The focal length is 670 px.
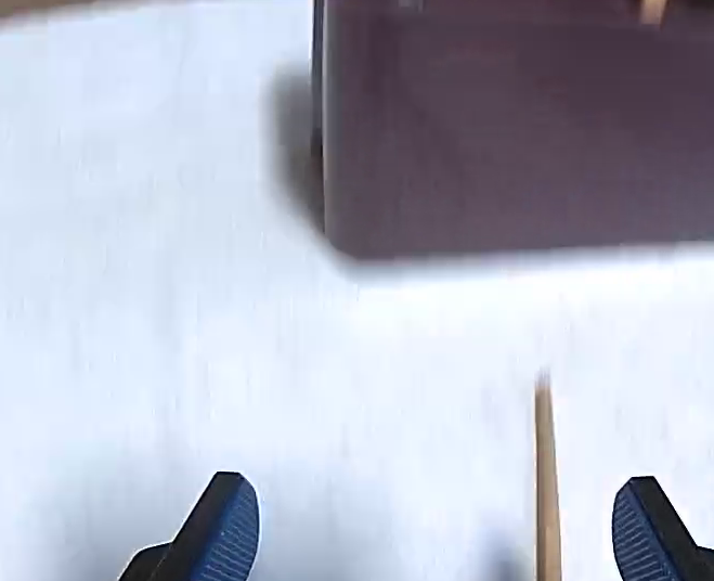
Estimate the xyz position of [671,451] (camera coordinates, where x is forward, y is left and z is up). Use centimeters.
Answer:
(19.0, -9.9, -5.1)

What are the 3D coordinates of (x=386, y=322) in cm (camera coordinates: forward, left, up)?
(21.7, -0.9, -1.0)

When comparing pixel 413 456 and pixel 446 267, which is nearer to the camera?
pixel 413 456

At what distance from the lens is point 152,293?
0.218 meters

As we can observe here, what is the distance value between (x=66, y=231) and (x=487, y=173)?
154 millimetres

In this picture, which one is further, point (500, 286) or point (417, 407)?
point (500, 286)

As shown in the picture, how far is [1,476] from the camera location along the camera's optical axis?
0.172 meters

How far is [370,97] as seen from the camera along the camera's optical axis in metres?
0.175

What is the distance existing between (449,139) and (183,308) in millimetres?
101

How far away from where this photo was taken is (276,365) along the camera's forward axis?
0.204 metres

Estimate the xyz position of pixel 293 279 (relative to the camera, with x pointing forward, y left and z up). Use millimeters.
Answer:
(226, 22, 4)

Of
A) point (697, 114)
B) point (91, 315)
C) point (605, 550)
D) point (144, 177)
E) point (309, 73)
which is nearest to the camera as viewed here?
point (605, 550)

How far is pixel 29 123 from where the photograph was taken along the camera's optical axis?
0.275 m

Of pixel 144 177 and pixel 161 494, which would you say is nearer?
pixel 161 494

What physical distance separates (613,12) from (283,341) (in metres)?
0.139

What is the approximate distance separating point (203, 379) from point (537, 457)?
0.339 ft

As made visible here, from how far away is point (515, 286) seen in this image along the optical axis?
0.230 m

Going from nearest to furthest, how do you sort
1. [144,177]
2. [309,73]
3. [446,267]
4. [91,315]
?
[91,315] → [446,267] → [144,177] → [309,73]

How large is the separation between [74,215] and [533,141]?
0.169 metres

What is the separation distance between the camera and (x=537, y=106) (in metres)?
0.181

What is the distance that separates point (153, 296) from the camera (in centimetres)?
21.8

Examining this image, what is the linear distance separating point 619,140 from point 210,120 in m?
0.171

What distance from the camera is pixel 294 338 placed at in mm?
211
